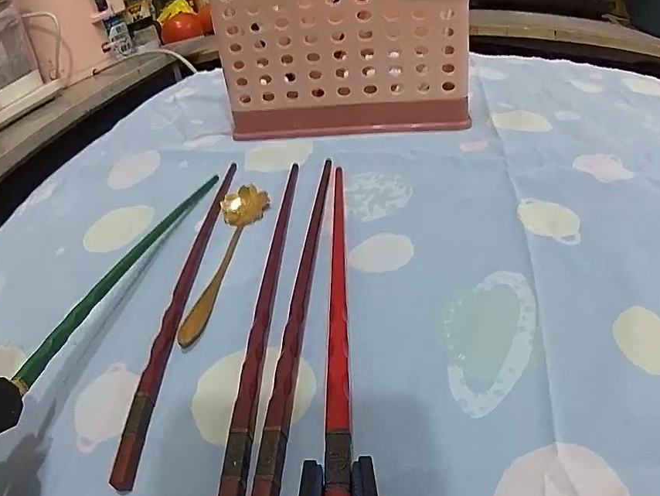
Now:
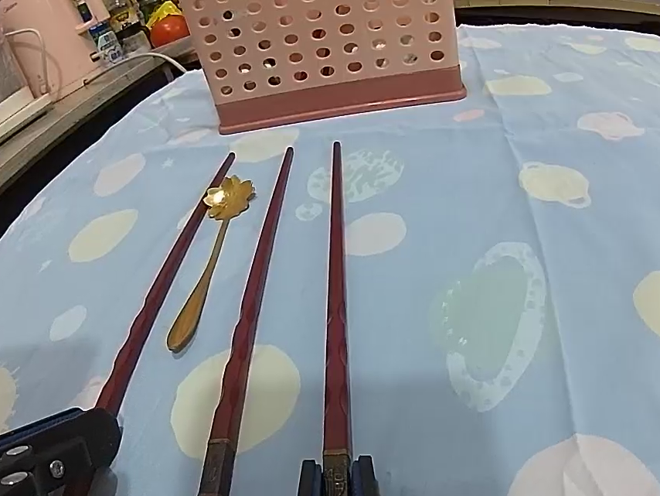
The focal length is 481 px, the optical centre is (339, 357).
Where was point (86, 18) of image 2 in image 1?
[101, 7]
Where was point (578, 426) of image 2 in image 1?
[558, 435]
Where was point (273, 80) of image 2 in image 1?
[291, 93]
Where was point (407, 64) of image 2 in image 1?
[420, 92]
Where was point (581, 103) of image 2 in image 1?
[579, 143]
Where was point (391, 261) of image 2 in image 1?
[399, 279]
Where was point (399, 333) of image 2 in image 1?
[404, 344]
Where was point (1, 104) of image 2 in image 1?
[11, 84]
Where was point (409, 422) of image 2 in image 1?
[412, 422]
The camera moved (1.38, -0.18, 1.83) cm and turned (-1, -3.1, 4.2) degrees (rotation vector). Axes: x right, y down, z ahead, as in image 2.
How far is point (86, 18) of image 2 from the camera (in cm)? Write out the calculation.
Match in image 1: (101, 7)
Lens distortion: too large to triangulate
Depth by eye ≈ 58.6 cm
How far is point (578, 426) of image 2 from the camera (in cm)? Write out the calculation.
Match in image 1: (558, 435)
Lens distortion: too large to triangulate
Depth by eye ≈ 12.0 cm
